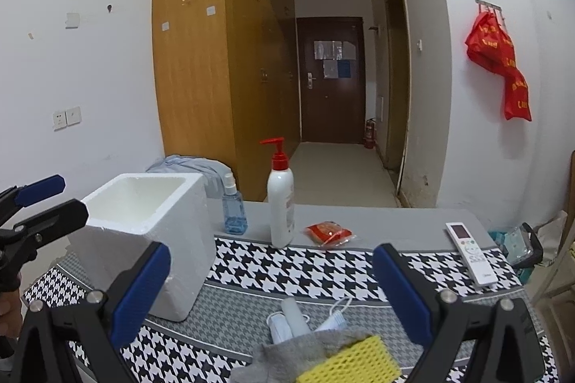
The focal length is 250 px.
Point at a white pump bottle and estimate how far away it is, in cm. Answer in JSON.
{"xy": [281, 205], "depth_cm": 41.1}
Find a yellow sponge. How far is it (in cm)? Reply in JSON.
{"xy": [348, 373], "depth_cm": 18.3}
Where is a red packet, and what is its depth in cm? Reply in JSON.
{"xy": [328, 232], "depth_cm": 43.8}
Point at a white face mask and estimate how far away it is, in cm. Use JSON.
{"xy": [282, 325], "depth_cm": 26.2}
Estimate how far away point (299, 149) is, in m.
3.632
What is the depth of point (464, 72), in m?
0.899
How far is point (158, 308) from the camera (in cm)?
27.6
